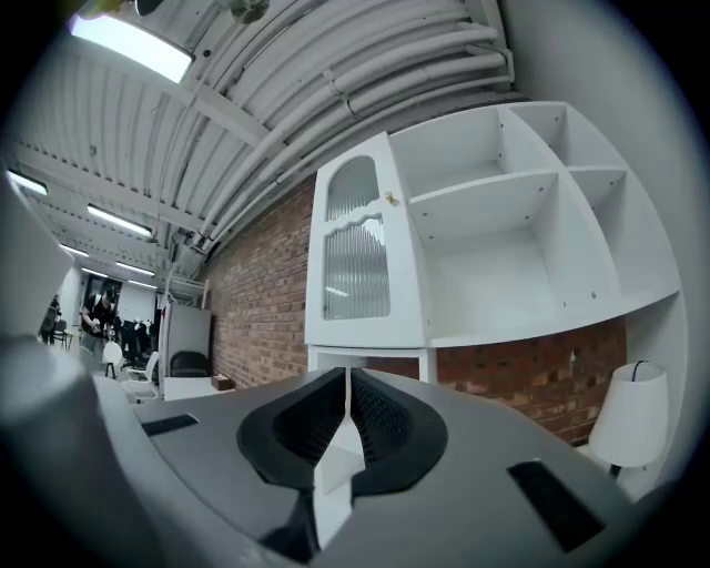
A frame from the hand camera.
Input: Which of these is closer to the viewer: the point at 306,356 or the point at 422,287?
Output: the point at 422,287
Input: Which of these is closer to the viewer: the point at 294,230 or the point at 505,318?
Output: the point at 505,318
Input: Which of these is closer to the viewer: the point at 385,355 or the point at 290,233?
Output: the point at 385,355
